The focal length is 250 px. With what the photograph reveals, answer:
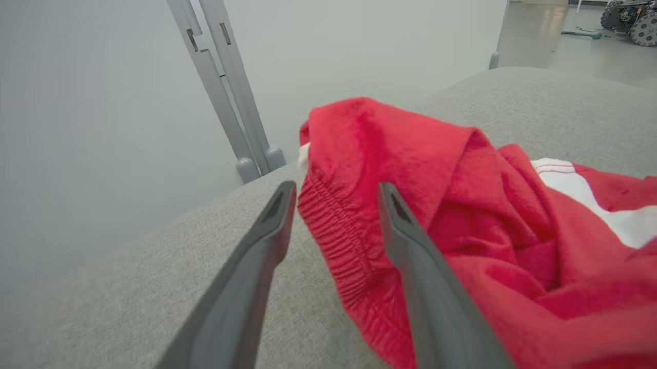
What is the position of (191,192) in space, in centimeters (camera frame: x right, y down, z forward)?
(-29.9, 3.5, 54.3)

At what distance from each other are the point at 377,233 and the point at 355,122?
5.0cm

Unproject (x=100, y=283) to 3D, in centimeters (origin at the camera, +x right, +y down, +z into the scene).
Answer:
(-19.7, 9.3, 20.7)

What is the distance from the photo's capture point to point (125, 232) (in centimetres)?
50.3

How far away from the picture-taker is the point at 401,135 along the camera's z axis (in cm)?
10.7

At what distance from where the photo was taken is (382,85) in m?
0.69

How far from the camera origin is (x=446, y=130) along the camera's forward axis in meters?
0.11

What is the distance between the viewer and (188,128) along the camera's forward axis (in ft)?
1.58

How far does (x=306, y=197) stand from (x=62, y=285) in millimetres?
275

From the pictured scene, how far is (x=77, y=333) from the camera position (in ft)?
0.55

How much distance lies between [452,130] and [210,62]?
0.47 meters

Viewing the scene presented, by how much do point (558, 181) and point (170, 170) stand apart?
0.58m

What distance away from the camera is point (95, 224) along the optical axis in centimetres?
46.3

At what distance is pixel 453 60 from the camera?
812mm

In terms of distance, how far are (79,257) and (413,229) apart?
2.192 ft

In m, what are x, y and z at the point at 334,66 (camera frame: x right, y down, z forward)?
(0.013, -0.257, 0.585)

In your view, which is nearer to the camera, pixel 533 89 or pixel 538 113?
pixel 538 113

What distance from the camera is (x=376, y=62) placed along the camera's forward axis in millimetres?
646

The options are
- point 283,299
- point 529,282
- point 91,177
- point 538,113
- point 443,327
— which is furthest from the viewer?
point 91,177

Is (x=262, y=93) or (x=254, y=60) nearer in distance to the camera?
(x=254, y=60)

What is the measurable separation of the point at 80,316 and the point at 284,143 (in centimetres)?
47.4

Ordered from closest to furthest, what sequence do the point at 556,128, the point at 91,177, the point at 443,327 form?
the point at 443,327
the point at 556,128
the point at 91,177

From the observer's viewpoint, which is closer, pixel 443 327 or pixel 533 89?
pixel 443 327
